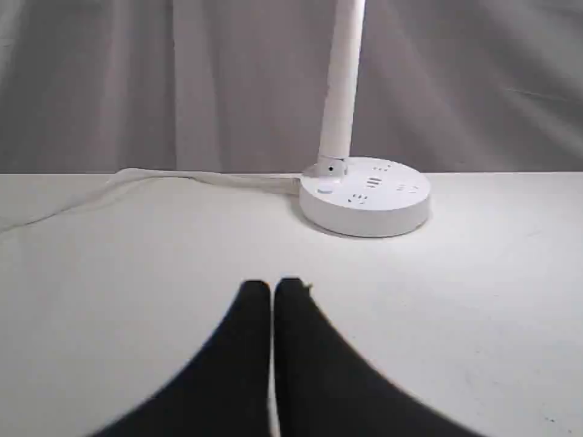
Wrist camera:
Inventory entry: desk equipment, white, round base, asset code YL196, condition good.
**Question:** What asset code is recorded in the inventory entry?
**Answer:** The recorded asset code is YL196.

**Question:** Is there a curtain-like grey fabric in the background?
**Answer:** Yes, grey fabric hangs in the background.

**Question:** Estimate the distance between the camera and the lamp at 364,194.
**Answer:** About 591 mm.

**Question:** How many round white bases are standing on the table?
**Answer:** There is one round white base on the table.

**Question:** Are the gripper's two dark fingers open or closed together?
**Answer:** Nearly or fully closed together

